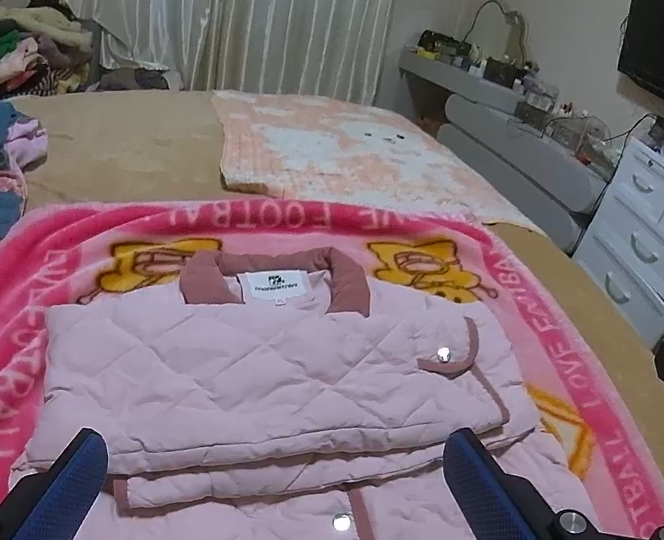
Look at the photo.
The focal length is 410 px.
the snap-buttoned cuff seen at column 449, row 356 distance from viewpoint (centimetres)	42.1
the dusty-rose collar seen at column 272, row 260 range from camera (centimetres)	55.8
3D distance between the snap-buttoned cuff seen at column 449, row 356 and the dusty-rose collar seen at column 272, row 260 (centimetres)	26.9
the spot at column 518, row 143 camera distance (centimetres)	177.6
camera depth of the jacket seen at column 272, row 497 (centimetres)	29.3
